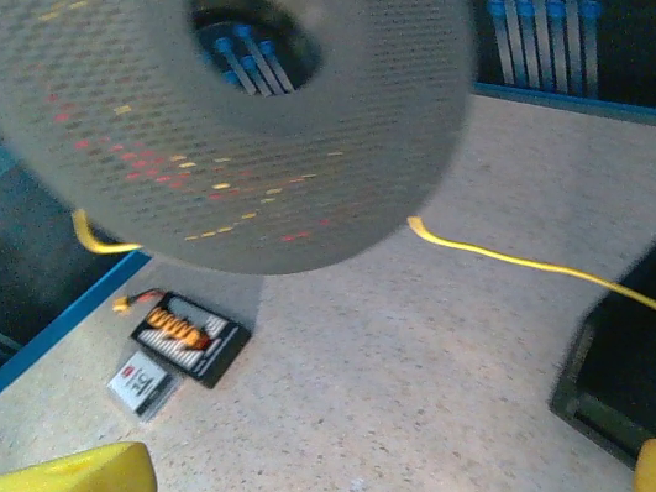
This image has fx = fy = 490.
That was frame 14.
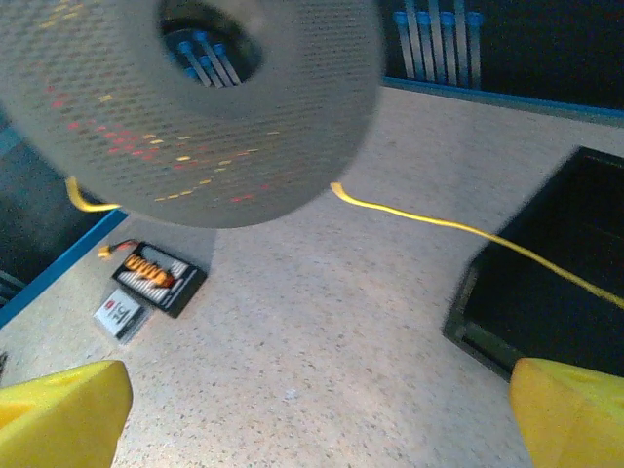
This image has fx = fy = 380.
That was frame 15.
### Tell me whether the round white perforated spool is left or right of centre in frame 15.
Left

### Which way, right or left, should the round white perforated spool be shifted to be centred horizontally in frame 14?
Right

